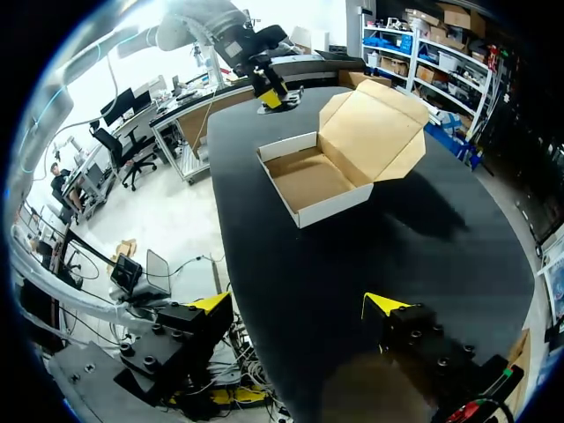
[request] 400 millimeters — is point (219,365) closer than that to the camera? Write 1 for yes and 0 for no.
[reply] 0
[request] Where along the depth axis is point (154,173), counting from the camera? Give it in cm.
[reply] 179.4 centimeters.
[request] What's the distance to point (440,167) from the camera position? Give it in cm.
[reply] 37.4 centimeters.
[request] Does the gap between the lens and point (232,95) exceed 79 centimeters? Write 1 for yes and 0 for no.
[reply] 1
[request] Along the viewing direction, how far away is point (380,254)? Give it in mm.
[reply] 265 millimeters.
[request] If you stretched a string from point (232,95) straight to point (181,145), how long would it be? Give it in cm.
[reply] 126.9 centimeters.
